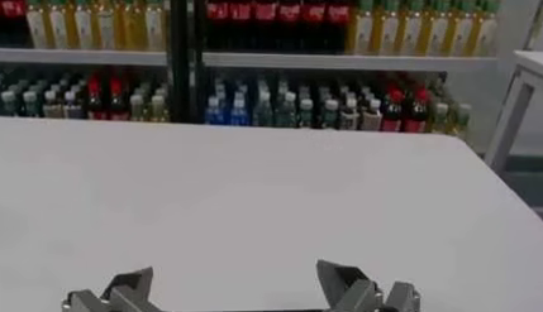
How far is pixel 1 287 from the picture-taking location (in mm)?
322

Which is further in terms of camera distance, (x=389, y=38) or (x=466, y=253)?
(x=389, y=38)

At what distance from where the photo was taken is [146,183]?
0.48 m

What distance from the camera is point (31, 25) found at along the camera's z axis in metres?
1.23

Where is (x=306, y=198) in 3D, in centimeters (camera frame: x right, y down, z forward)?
(3.9, 4.9, 48.0)

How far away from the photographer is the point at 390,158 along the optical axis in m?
0.58

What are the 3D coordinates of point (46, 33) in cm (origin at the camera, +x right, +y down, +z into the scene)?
(-69.1, -37.7, 124.3)

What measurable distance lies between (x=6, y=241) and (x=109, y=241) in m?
0.10

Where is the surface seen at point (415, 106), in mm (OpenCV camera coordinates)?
(447, -152, 1382)

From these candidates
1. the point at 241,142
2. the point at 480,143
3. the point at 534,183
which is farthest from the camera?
the point at 534,183

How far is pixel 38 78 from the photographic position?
147.8cm

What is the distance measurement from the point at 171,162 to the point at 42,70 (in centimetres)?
126.1

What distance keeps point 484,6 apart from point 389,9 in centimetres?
27.0

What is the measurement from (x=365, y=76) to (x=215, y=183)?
1188 mm

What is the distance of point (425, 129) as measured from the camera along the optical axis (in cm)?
143.0

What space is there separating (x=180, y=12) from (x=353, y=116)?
0.62m

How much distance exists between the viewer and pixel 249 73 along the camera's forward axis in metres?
1.54

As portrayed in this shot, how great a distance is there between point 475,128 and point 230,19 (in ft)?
2.86

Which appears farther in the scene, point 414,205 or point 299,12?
point 299,12

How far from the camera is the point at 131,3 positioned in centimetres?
124.1

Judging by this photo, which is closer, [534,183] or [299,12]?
[299,12]

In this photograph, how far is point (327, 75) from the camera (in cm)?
159.1

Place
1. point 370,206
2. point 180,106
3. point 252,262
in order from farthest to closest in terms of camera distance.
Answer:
point 180,106 → point 370,206 → point 252,262
